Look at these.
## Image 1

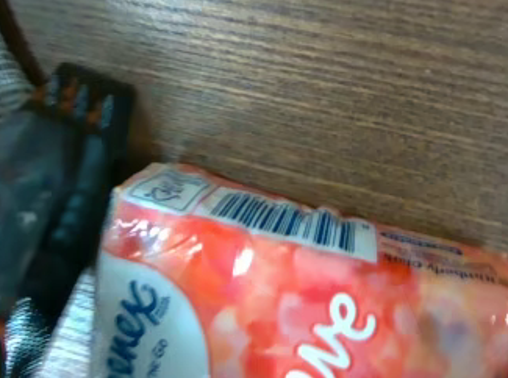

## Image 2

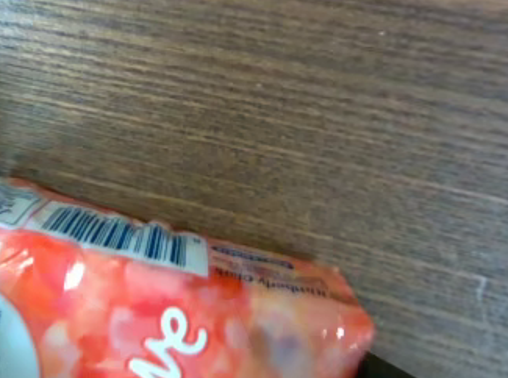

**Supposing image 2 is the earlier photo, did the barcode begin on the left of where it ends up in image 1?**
Yes

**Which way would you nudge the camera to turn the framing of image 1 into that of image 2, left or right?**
Right

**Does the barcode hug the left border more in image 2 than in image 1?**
Yes

